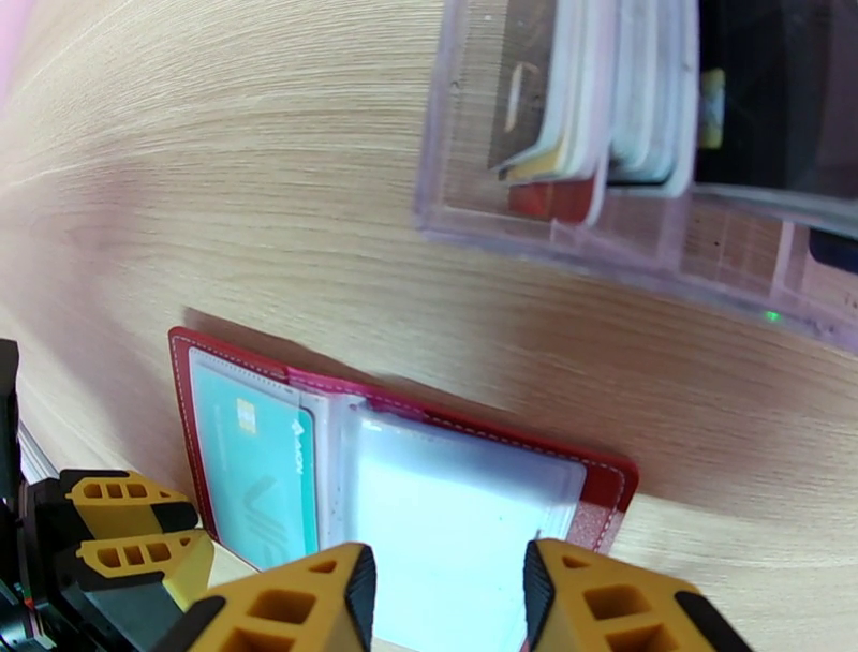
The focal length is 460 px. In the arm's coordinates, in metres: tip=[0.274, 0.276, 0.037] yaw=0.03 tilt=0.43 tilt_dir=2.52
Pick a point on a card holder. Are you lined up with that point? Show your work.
Card holder: at (448, 494)
Spot straight below the gripper: (484, 505)
Gap right in the picture ≈ -0.009 m
Gap up in the picture ≈ 0.001 m
Picture right, in the arm's axes = (cos(yaw), sin(yaw)) = (cos(0.03), sin(0.03)) = (1.000, 0.030)
Picture up, in the arm's axes = (-sin(yaw), cos(yaw)) = (-0.030, 1.000)
Move = gap right · picture right + gap up · picture up = -0.009 · (1.000, 0.030) + 0.001 · (-0.030, 1.000) = (-0.009, 0.001) m
New position = tip + move = (0.274, 0.276) + (-0.009, 0.001) = (0.265, 0.277) m
Distance to move = √((-0.009)² + 0.001²) = 0.009 m
Lined up (within 0.02 m)? 0.009 < 0.02, so yes
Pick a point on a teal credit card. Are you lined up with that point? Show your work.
Teal credit card: at (254, 433)
Spot straight below the gripper: (484, 505)
Gap right in the picture ≈ -0.074 m
Gap up in the picture ≈ 0.009 m
Picture right, in the arm's axes = (cos(yaw), sin(yaw)) = (cos(0.03), sin(0.03)) = (1.000, 0.030)
Picture up, in the arm's axes = (-sin(yaw), cos(yaw)) = (-0.030, 1.000)
Move = gap right · picture right + gap up · picture up = -0.074 · (1.000, 0.030) + 0.009 · (-0.030, 1.000) = (-0.074, 0.007) m
New position = tip + move = (0.274, 0.276) + (-0.074, 0.007) = (0.200, 0.283) m
Distance to move = √((-0.074)² + 0.007²) = 0.074 m
Lined up (within 0.02 m)? 0.074 ≥ 0.02, so no
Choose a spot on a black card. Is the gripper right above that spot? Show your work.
Black card: at (529, 34)
Spot straight below the gripper: (484, 505)
Gap right in the picture ≈ 0.011 m
Gap up in the picture ≈ 0.117 m
Picture right, in the arm's axes = (cos(yaw), sin(yaw)) = (cos(0.03), sin(0.03)) = (1.000, 0.030)
Picture up, in the arm's axes = (-sin(yaw), cos(yaw)) = (-0.030, 1.000)
Move = gap right · picture right + gap up · picture up = 0.011 · (1.000, 0.030) + 0.117 · (-0.030, 1.000) = (0.007, 0.117) m
New position = tip + move = (0.274, 0.276) + (0.007, 0.117) = (0.281, 0.393) m
Distance to move = √(0.007² + 0.117²) = 0.117 m
Lined up (within 0.02 m)? 0.117 ≥ 0.02, so no
